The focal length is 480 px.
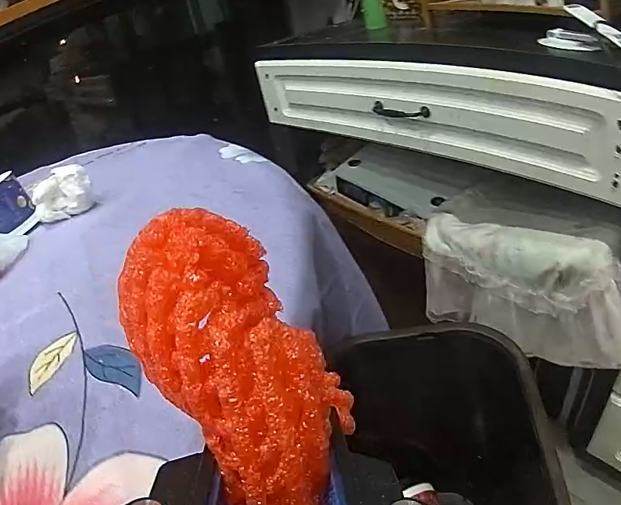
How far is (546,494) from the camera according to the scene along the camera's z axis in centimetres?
29.0

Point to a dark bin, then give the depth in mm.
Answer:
(436, 397), 486 mm

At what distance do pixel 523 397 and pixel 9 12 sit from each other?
2.979ft

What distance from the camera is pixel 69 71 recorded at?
219.3 centimetres

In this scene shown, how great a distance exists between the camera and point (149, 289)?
10.4cm

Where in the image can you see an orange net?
(227, 366)

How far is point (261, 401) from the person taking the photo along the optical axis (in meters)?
0.10

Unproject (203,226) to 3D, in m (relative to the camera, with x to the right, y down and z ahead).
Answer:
(-0.026, -0.007, 0.112)

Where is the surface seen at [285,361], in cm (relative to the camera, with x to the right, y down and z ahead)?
(-0.5, 2.4, 10.2)

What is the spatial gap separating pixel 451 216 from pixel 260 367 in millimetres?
745

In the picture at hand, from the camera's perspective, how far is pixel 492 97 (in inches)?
23.36

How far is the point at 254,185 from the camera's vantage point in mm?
389

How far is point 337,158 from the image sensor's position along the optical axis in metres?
1.11

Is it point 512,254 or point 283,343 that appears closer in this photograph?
point 283,343

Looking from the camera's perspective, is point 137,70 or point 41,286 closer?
point 41,286

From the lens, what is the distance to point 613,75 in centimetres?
44.7

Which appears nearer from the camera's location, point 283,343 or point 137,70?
point 283,343

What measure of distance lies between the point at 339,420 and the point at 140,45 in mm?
2183

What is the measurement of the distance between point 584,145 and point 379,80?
1.129ft
